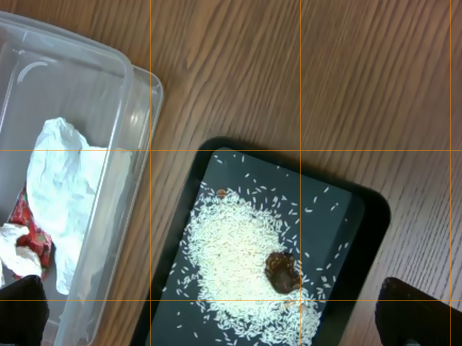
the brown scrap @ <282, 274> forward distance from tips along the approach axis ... 0.212 m.
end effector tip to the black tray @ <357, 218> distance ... 0.301 m.
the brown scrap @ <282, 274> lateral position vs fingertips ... 0.075 m to the right.
